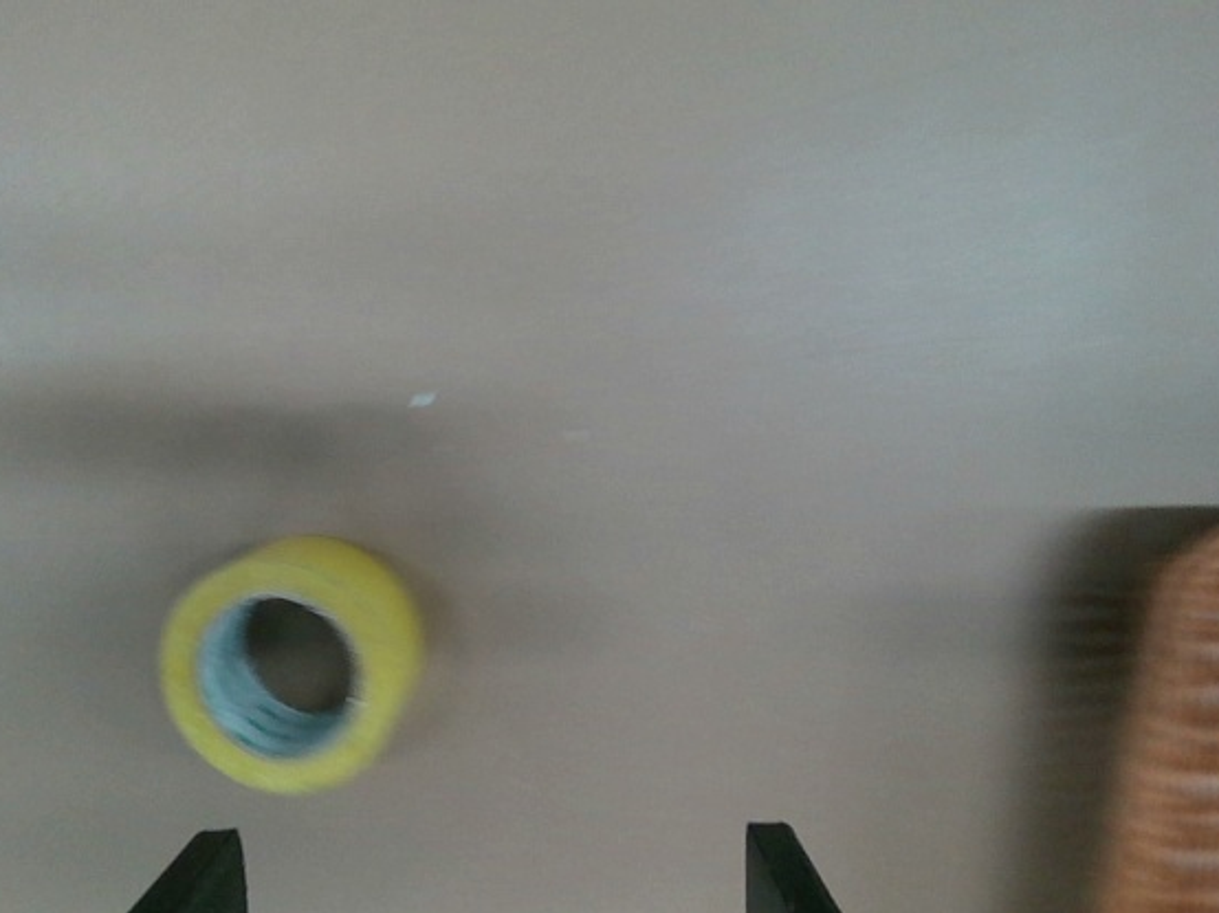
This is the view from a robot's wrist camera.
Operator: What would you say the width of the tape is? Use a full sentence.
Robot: The tape measures 4.4 inches across.
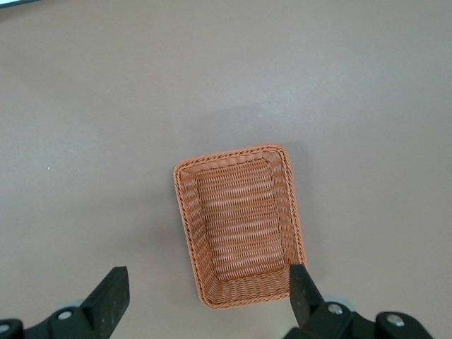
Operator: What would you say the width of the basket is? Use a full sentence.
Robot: The basket measures 9.5 inches across.
